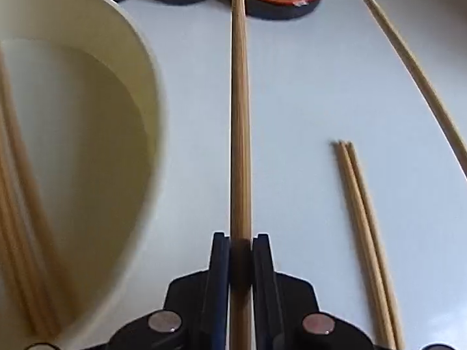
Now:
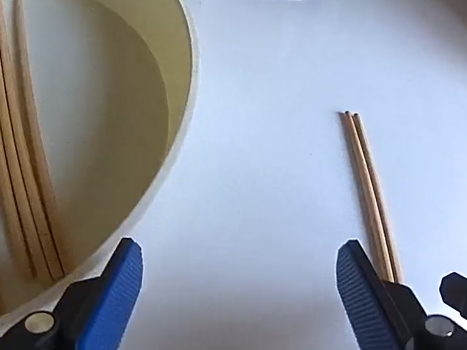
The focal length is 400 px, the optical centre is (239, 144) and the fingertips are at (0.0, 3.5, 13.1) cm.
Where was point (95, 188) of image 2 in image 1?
[87, 236]
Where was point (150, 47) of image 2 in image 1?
[129, 89]
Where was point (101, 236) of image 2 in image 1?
[95, 285]
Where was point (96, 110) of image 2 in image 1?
[82, 157]
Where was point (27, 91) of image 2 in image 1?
[16, 143]
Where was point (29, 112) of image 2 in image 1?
[19, 164]
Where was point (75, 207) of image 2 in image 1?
[72, 253]
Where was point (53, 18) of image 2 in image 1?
[35, 68]
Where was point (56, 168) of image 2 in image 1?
[49, 217]
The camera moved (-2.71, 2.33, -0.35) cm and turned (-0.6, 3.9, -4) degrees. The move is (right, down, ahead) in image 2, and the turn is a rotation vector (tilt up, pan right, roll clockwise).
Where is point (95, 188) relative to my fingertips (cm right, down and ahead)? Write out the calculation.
Same point in image 1: (87, 236)
Lens distortion: too large to triangulate
Estimated depth: about 20.8 cm
Right of the camera: about -7.9 cm
Down from the camera: about 2.4 cm
From the fingertips = (right, down, depth) - fingertips = (-7.9, 2.4, 20.8) - (0.0, 3.5, 13.1) = (-7.9, -1.1, 7.7) cm
Between the fingers? no
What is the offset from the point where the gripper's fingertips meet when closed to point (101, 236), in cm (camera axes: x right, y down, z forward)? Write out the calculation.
Same point in image 1: (95, 285)
Lens distortion: too large to triangulate
Estimated depth: about 19.5 cm
Right of the camera: about -7.2 cm
Down from the camera: about 4.8 cm
From the fingertips = (right, down, depth) - fingertips = (-7.2, 4.8, 19.5) - (0.0, 3.5, 13.1) = (-7.2, 1.3, 6.4) cm
Between the fingers? no
